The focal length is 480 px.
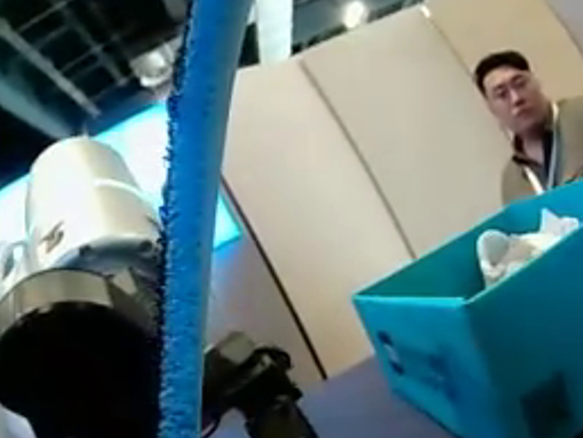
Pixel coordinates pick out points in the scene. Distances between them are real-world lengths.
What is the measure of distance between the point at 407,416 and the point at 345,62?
2039mm

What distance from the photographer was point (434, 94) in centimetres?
228.8

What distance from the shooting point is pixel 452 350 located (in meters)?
0.338

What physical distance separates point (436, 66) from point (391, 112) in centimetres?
38.6

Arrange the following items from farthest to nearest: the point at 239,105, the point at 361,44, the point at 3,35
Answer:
1. the point at 3,35
2. the point at 361,44
3. the point at 239,105

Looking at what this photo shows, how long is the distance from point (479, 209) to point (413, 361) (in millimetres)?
1946

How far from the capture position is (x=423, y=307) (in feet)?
1.205

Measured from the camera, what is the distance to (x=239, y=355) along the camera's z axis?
0.192m

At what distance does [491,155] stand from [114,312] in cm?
238.7

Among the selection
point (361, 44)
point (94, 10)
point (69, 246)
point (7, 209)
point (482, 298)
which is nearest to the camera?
point (69, 246)

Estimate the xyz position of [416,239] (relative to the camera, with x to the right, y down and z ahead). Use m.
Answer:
(0.589, 0.081, 2.195)

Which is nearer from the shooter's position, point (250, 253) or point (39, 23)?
point (250, 253)

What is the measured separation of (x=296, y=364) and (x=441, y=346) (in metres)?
1.609

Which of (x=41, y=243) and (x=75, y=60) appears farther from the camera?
(x=75, y=60)

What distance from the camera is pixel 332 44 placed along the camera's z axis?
7.522ft

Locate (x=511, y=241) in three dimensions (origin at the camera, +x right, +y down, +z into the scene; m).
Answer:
(0.285, 0.019, 0.570)

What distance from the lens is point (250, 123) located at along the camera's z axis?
2072 millimetres

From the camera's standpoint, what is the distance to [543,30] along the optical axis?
1808 millimetres

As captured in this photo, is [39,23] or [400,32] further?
[39,23]

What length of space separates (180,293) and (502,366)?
0.288 m

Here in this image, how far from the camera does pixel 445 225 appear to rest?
7.238ft

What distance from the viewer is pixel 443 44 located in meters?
2.333

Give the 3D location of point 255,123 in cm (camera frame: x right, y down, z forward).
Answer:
(-14.8, -42.0, 208.1)
